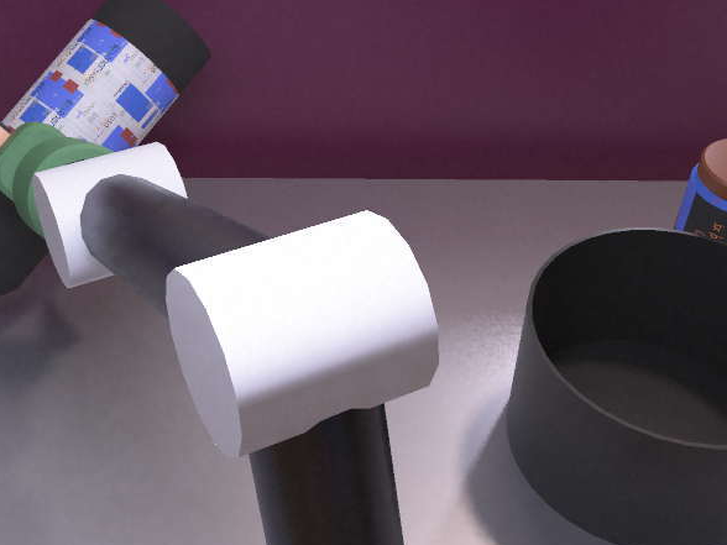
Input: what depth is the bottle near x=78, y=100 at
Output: The depth is 778 millimeters.
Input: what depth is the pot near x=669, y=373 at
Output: The depth is 834 millimeters.
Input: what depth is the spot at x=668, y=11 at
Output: The depth is 942 millimeters.
